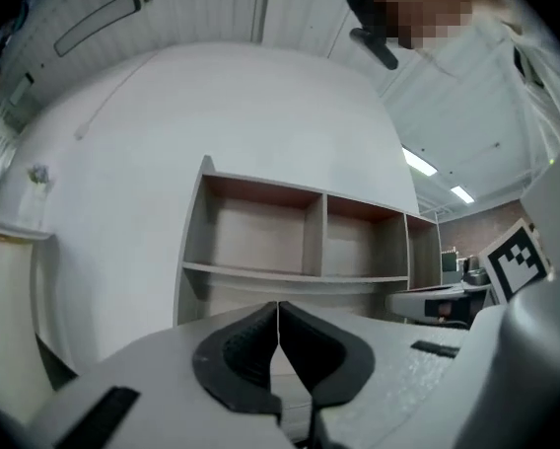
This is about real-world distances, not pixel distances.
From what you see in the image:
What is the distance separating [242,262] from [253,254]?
0.138 feet

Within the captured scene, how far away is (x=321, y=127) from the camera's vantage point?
60.4cm

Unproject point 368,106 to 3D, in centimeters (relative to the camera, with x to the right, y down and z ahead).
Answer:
(60.6, -80.9, 78.6)

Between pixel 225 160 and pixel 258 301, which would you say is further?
pixel 225 160

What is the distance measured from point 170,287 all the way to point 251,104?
30.53 inches

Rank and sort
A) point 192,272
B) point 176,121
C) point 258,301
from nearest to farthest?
point 192,272 < point 258,301 < point 176,121

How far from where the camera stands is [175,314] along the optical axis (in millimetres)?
232

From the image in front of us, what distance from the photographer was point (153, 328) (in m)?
0.293

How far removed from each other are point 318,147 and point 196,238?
21.89 inches

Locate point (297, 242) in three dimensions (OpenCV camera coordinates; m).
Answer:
(0.053, 0.054, 0.447)

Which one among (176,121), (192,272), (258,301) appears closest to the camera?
(192,272)

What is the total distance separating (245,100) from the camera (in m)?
0.560

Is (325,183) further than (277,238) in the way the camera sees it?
Yes

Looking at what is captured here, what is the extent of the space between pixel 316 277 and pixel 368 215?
0.309 metres

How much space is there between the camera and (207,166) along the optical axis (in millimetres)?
328

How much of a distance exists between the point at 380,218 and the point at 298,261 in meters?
0.331

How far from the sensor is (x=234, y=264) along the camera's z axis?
1.298 ft

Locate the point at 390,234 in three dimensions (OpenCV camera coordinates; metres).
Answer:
(0.383, 0.031, 0.451)

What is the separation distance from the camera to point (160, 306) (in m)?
0.317

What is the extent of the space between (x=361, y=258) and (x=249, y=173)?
1.579 feet

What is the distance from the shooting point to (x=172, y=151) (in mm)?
434

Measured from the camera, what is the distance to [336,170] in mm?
557

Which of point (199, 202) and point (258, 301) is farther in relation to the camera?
point (258, 301)
